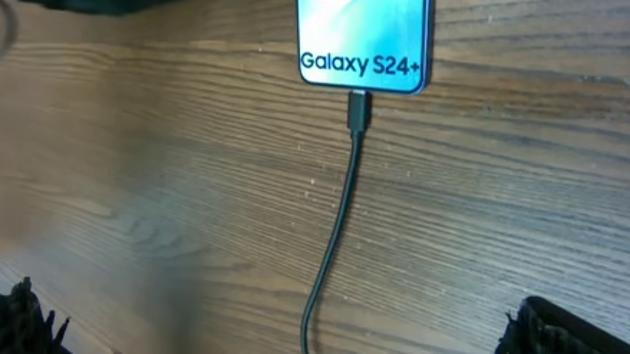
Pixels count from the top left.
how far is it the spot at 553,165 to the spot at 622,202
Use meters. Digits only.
0.030
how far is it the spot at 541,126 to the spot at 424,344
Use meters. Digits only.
0.149
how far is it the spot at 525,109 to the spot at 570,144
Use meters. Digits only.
0.023
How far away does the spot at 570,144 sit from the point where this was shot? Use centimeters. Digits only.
20.6
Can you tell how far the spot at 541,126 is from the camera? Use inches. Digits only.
8.3
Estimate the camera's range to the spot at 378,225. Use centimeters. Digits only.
27.7
